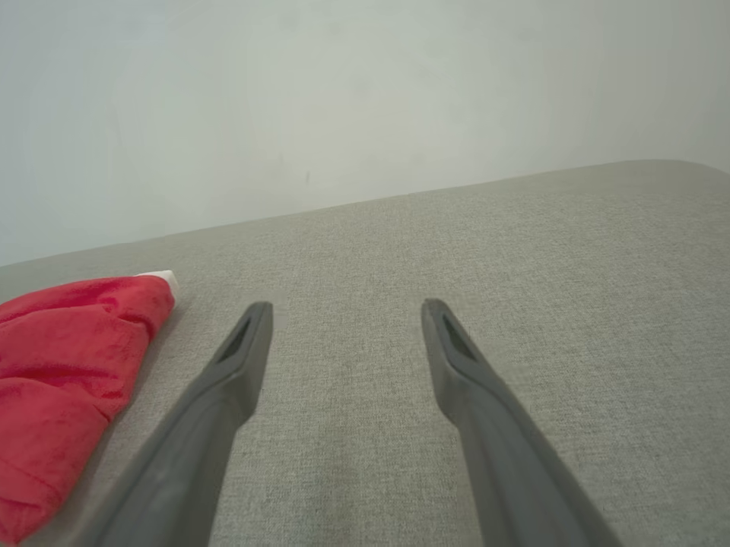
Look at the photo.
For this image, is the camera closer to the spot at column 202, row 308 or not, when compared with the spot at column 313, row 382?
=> No.
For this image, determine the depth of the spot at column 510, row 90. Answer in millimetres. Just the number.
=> 536
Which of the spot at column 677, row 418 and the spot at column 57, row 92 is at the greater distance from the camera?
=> spot at column 57, row 92
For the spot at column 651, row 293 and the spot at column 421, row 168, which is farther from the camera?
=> spot at column 421, row 168
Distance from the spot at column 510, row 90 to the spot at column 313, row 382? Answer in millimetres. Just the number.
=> 511
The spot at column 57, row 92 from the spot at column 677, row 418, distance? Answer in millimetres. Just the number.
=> 804
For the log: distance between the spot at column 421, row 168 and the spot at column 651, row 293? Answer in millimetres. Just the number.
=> 418
